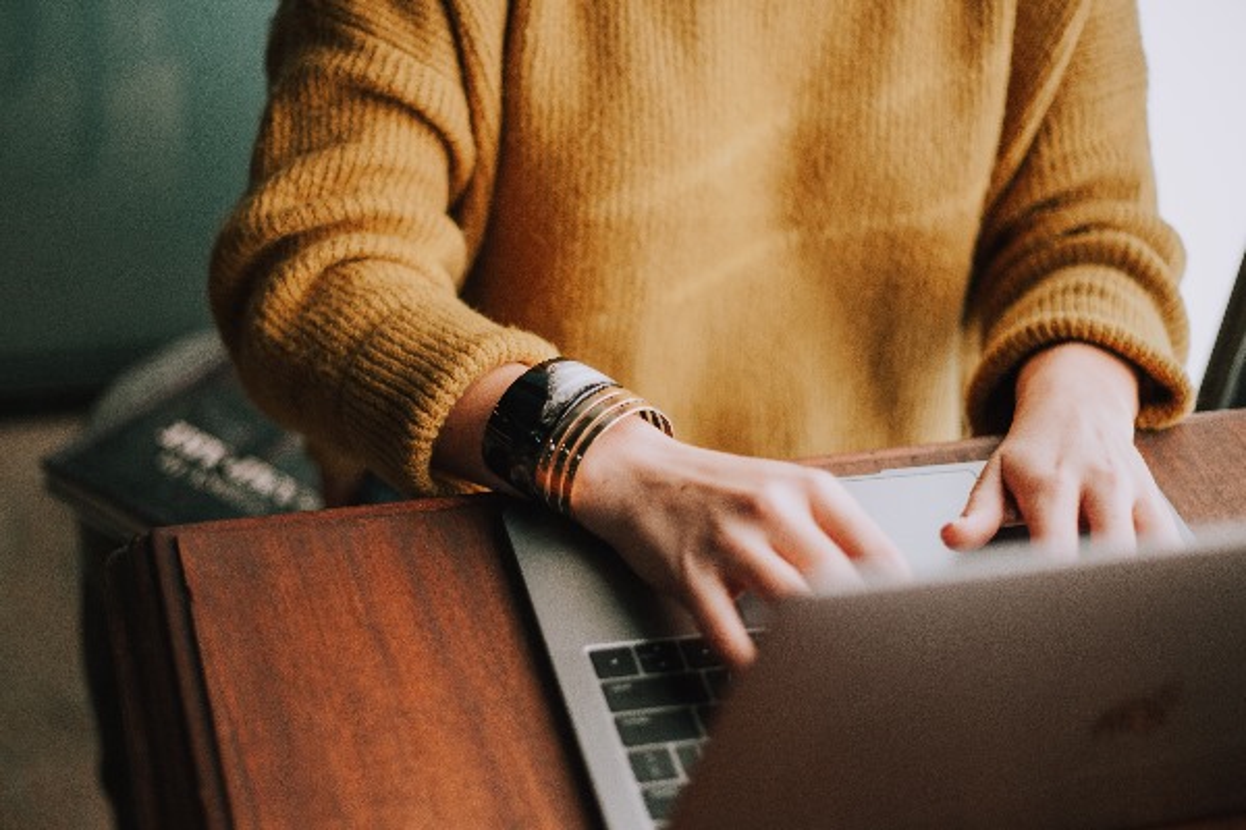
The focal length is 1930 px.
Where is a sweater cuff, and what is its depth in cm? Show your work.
Location: (1091, 324)
Endpoints: (983, 351), (1184, 337)
Size in pixels = sqrt((1184 - 983)**2 + (351 - 337)**2) = 201 px
Physical size ~ 10.1 cm
Depth = focal length * physical size / size in pixels = 1930 * 10.1 / 201 = 97.0 cm
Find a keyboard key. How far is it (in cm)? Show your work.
Location: (655, 692)
Endpoints: (605, 694), (705, 687)
Size in pixels = sqrt((705 - 605)**2 + (694 - 687)**2) = 100 px
Physical size ~ 3.9 cm
Depth = focal length * physical size / size in pixels = 1930 * 3.9 / 100 = 75.3 cm
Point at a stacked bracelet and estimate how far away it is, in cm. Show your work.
Location: (555, 426)
Endpoints: (491, 469), (617, 384)
Size in pixels = sqrt((617 - 491)**2 + (469 - 384)**2) = 152 px
Physical size ~ 6.6 cm
Depth = focal length * physical size / size in pixels = 1930 * 6.6 / 152 = 83.8 cm
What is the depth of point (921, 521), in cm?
84.4
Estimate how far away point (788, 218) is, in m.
1.080
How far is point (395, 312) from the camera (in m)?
0.869
